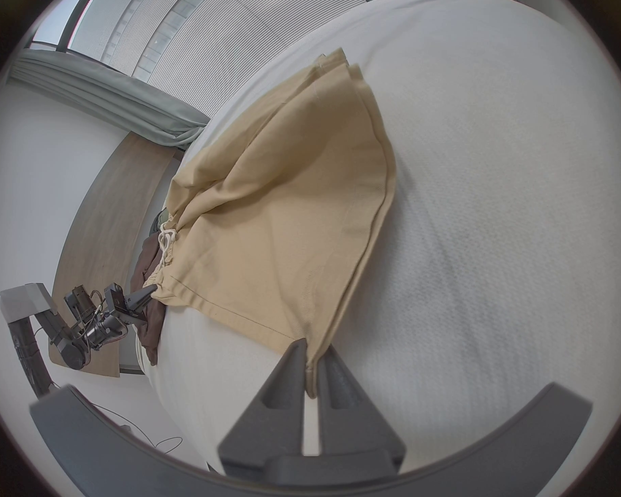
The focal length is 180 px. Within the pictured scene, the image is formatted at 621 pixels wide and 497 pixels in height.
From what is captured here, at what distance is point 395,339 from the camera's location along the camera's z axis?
0.064 m

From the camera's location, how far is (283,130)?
9.4cm

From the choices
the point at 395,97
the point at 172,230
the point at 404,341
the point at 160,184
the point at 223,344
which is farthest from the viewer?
the point at 160,184

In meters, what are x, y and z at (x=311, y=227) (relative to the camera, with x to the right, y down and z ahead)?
(0.000, -0.013, 0.108)

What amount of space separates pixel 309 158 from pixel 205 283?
0.145m

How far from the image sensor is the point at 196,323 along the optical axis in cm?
18.0

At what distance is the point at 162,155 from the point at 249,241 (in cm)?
137.3

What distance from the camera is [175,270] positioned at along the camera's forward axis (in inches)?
6.27

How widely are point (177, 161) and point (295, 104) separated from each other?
1.405 metres

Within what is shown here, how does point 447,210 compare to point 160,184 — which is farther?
point 160,184

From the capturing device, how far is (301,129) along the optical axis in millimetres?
90

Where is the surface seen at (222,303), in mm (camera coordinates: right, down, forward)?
(-76, 47, 138)

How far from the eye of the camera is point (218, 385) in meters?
0.126

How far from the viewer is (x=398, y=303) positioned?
68mm

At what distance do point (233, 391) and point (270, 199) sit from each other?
0.164 m

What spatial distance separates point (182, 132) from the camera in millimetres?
895

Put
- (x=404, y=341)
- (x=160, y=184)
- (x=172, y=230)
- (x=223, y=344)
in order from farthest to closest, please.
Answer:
(x=160, y=184) > (x=172, y=230) > (x=223, y=344) > (x=404, y=341)

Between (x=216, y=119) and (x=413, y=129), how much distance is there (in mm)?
981

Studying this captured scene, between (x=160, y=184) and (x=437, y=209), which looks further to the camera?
(x=160, y=184)

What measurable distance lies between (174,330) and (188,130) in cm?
130.8

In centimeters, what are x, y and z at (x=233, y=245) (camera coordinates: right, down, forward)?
(-7.3, -0.2, 15.7)

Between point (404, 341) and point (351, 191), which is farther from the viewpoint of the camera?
point (351, 191)

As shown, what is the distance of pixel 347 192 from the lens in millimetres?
96
